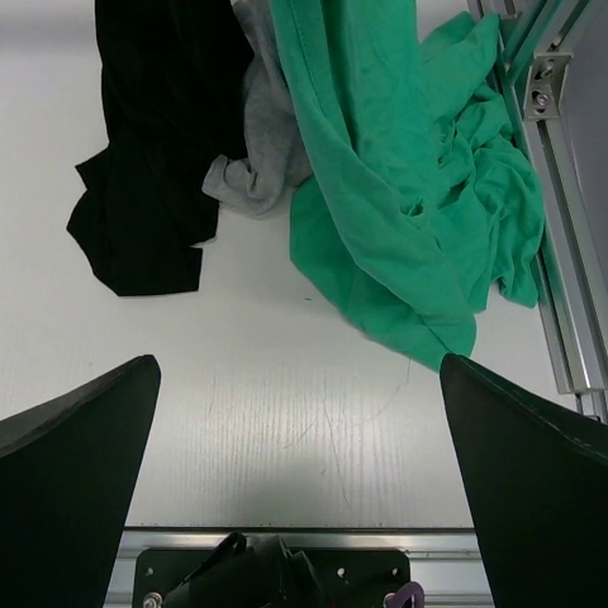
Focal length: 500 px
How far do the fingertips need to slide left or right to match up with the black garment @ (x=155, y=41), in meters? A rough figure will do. left 0.12 m
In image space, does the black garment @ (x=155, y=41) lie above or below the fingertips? above
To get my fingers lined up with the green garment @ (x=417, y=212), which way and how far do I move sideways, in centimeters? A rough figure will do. right 8 cm
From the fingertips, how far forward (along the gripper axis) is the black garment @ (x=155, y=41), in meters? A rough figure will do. 0.36 m
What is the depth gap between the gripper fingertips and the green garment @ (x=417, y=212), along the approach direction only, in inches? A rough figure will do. 7 in
